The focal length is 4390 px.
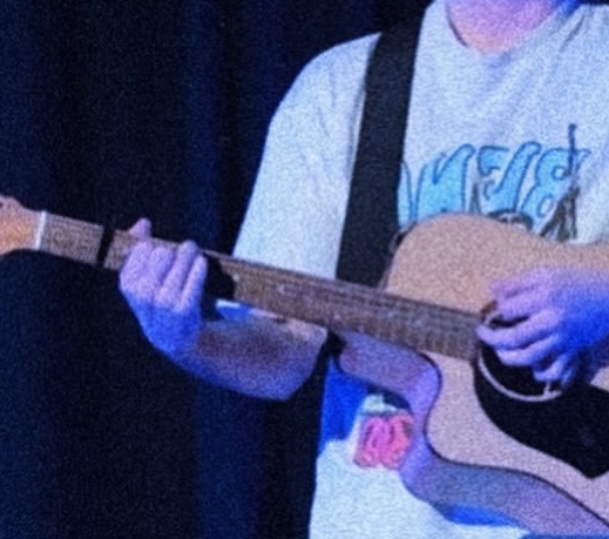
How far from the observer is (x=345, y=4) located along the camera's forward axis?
733 cm

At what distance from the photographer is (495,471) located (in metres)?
5.67

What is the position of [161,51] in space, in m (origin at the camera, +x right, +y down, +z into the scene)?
(-0.23, -0.35, 7.13)

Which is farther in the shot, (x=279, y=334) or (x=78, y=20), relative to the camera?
(x=78, y=20)

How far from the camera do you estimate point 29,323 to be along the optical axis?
21.9ft

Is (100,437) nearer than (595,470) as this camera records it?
No

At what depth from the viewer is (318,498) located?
582 centimetres

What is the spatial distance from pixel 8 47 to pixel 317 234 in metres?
0.89

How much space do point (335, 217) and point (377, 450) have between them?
17.2 inches

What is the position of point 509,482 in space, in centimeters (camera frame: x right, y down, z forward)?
(27, 28, 569)

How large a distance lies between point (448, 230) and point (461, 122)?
0.78 ft

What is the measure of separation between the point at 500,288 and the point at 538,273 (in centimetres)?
6

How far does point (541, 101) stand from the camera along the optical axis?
238 inches

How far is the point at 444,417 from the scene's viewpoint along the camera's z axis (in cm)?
572

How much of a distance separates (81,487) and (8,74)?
0.66 m

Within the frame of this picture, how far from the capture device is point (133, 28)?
7078 millimetres

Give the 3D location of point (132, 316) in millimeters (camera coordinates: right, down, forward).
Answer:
(-275, 75, 7008)

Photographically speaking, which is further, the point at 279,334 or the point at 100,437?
the point at 100,437

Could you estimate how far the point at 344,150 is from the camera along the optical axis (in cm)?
609

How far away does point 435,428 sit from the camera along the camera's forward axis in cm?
569

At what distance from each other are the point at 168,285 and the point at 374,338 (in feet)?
1.06
